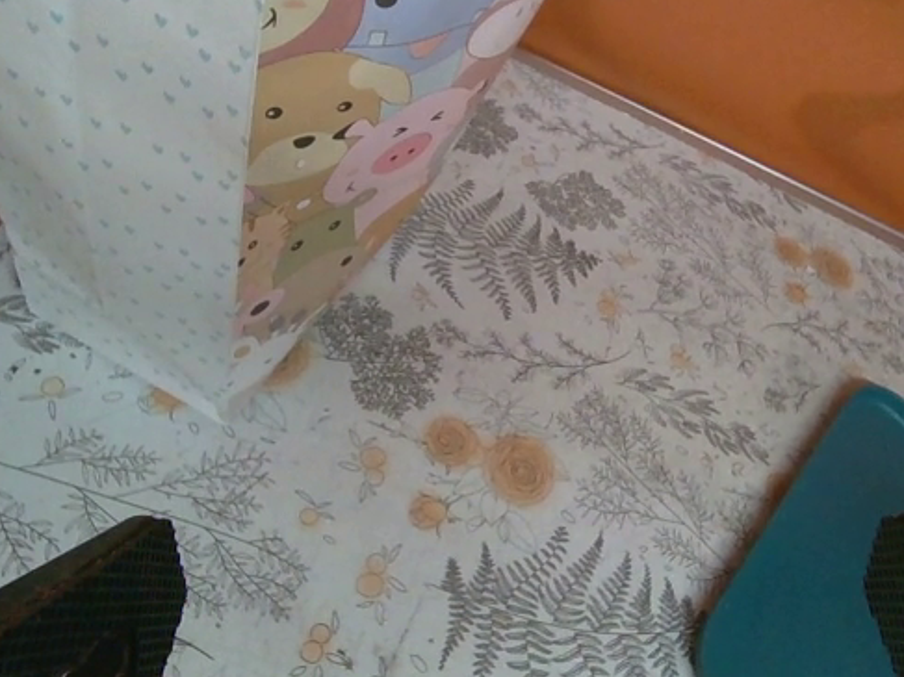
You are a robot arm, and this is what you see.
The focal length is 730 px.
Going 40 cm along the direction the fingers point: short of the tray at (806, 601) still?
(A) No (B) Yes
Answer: A
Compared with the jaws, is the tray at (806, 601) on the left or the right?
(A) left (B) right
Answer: B
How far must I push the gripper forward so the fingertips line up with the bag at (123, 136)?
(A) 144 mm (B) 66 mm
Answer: A
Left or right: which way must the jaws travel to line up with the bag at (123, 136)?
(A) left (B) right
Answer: A
